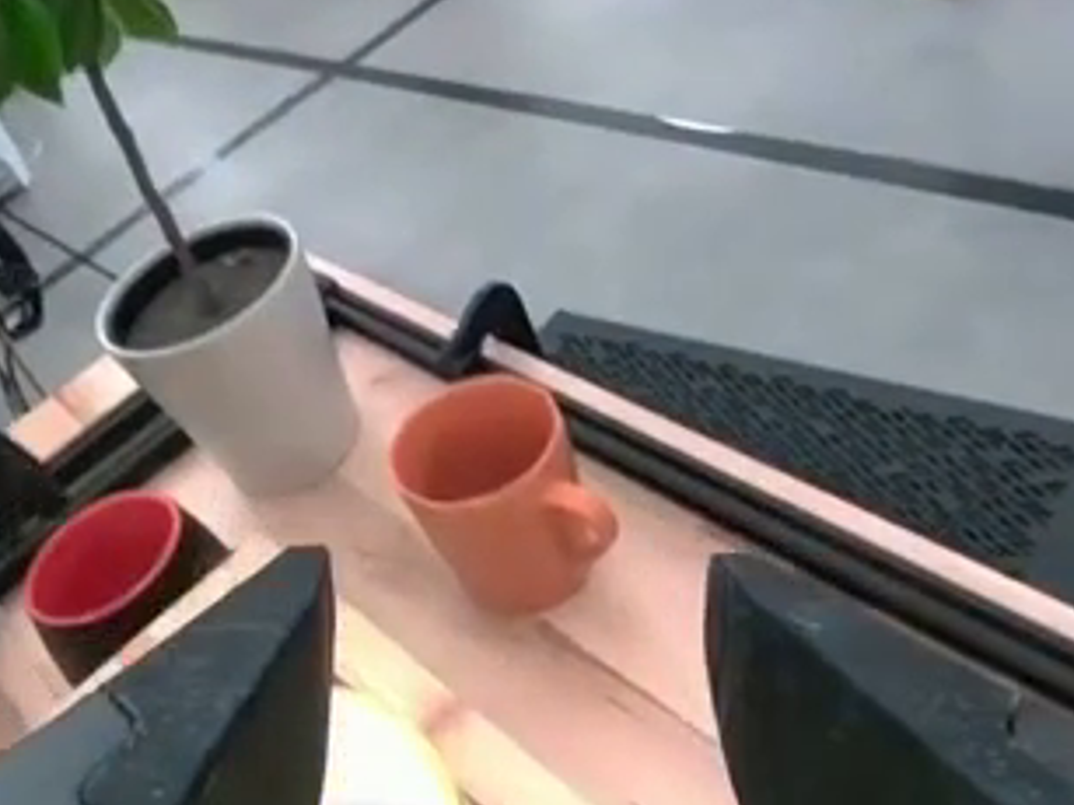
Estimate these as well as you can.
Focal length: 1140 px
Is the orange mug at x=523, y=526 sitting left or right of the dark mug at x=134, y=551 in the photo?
Right

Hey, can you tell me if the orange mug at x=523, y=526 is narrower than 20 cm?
Yes

